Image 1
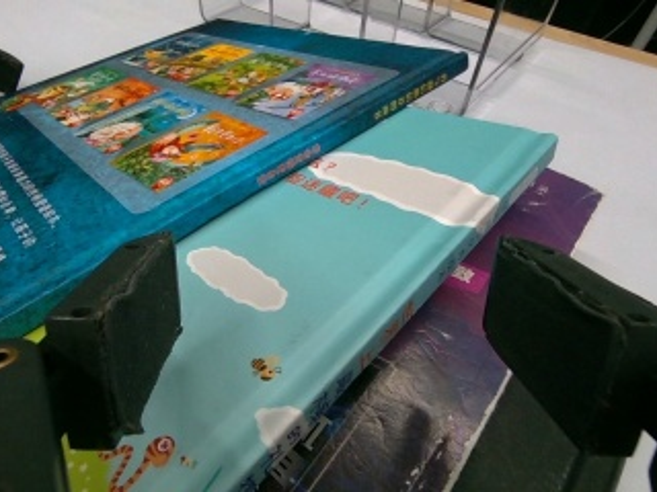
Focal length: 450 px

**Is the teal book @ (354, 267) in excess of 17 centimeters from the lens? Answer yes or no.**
no

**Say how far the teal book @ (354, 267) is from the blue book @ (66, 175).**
12.1 centimeters

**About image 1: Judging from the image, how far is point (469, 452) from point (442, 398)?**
1.4 centimeters

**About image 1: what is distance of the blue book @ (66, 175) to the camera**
16.5 centimeters

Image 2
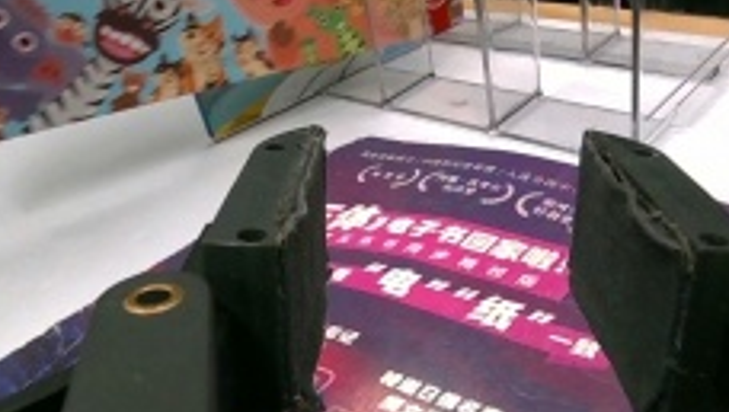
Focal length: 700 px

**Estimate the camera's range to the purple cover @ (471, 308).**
19.4 centimeters

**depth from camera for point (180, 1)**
37.3 centimeters

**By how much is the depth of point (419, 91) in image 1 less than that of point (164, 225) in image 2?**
15.6 centimeters

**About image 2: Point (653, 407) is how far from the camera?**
8.4 centimeters

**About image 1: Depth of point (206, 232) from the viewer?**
14.3 centimeters

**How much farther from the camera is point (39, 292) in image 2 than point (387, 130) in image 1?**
14.6 centimeters

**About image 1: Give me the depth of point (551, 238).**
16.8 centimeters

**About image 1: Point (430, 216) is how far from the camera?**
13.6 centimeters

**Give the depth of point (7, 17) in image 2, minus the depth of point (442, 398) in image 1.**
21.6 centimeters

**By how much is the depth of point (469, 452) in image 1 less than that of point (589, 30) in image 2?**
31.0 centimeters

